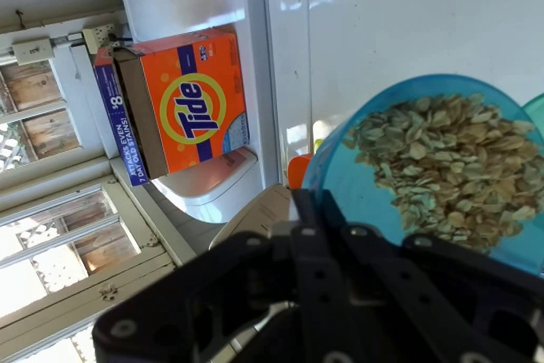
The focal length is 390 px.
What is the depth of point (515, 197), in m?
0.173
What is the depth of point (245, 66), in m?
0.706
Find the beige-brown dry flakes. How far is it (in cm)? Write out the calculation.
Position in the image: (458, 172)
Opposite edges: (412, 100), (511, 237)
Apparent size = sqrt((511 - 412)^2 + (237 - 100)^2) = 169 px
True size: about 7.5 cm
Distance from the camera = focal length * true size / apparent size = 390 * 7.5 / 169 = 17.3 cm
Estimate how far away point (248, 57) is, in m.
0.689
